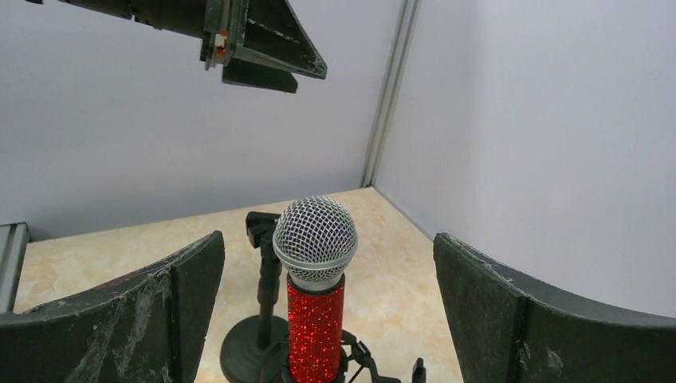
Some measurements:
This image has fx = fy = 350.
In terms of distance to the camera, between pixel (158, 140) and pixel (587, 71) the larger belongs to pixel (158, 140).
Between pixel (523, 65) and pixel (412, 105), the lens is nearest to pixel (523, 65).
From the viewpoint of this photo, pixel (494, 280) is 9.5 cm away.
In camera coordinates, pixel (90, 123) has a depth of 55.9 cm.
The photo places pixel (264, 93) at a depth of 68.4 cm.
